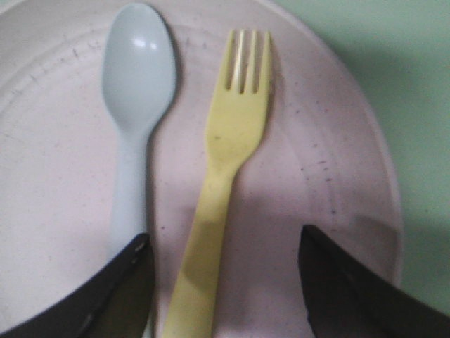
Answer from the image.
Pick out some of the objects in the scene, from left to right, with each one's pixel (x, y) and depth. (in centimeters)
light blue plastic spoon: [139, 79], 14.6 cm
yellow plastic fork: [237, 117], 14.5 cm
pink plate: [323, 159], 14.5 cm

